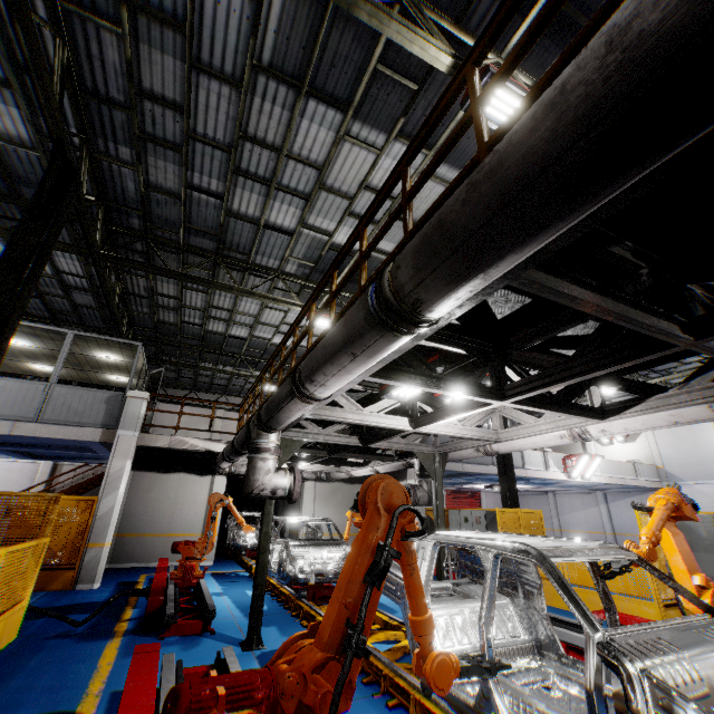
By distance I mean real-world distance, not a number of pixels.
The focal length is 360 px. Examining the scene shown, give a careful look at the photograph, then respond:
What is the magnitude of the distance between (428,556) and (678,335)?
3226 millimetres

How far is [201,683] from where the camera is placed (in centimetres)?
187

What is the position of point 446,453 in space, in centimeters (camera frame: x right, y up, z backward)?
(211, -227, -838)

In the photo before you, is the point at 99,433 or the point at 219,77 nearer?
the point at 219,77

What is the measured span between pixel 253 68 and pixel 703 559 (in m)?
13.1

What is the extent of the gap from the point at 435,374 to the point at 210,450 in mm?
10210

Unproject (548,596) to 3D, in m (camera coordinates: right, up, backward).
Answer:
(4.87, -6.09, -9.09)

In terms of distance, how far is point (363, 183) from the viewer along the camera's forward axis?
8.34 m

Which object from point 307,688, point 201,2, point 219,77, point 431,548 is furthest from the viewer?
point 219,77

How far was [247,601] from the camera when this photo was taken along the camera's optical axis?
8.59 m

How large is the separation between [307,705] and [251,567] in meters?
12.4

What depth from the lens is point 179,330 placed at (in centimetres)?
1562

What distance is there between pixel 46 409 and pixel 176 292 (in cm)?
529

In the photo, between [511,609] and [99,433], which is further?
[99,433]

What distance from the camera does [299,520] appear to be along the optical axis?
9898 millimetres

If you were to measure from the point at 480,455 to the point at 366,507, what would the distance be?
582cm

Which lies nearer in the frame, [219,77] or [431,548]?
[431,548]

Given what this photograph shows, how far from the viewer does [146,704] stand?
288cm

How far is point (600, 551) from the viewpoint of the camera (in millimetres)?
3416

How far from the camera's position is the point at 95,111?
7027 mm

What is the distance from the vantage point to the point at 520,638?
4.50 m

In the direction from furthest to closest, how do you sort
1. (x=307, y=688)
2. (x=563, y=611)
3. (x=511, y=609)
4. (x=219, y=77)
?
(x=563, y=611)
(x=219, y=77)
(x=511, y=609)
(x=307, y=688)

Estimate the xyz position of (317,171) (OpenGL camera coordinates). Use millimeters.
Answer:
(-905, 4244, -8156)
